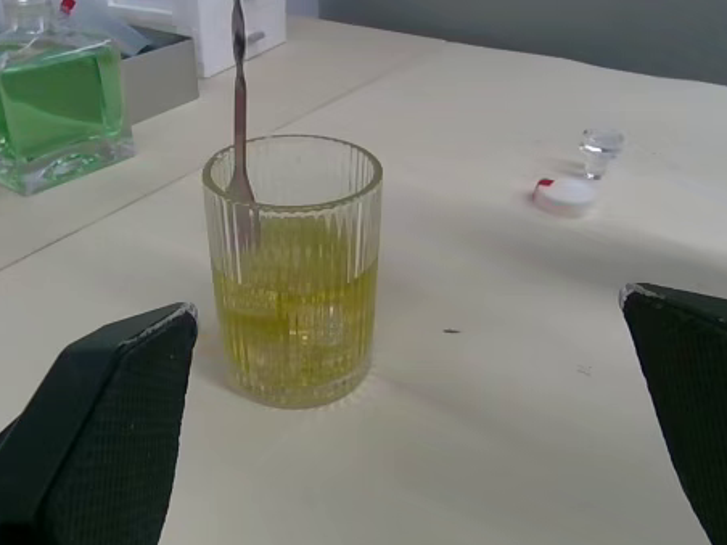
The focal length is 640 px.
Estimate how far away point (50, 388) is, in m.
0.07
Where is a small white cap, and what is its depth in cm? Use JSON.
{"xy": [568, 196], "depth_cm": 41.0}
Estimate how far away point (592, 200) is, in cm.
41.1
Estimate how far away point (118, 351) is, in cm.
7.4
